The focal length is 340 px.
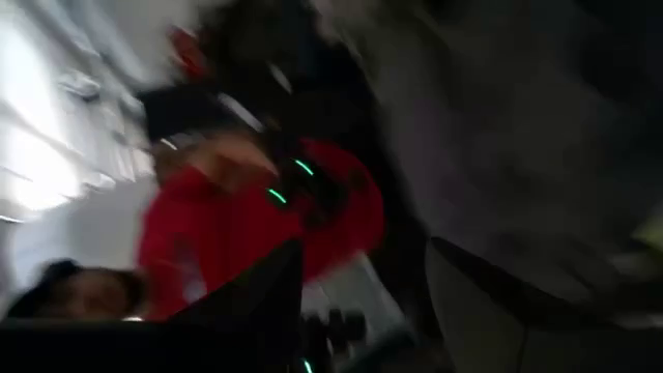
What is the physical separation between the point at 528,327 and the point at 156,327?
5.7cm

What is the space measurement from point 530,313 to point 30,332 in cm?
7.2

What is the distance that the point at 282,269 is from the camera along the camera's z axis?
0.253 feet

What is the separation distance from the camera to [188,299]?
62.4 centimetres

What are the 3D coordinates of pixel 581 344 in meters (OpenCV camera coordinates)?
(0.034, 0.022, 0.046)

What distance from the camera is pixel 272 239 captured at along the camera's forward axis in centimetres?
64.2

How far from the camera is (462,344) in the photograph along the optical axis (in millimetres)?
80

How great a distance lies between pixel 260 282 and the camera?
71 millimetres

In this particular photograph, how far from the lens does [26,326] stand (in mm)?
35

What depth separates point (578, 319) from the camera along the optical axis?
5.8 cm

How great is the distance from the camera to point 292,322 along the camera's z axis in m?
0.086

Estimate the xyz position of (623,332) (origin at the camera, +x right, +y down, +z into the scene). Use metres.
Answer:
(0.035, 0.018, 0.041)

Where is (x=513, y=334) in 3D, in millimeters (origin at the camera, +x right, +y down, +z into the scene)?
(33, 27, 61)

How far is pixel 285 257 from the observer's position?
8.5 cm
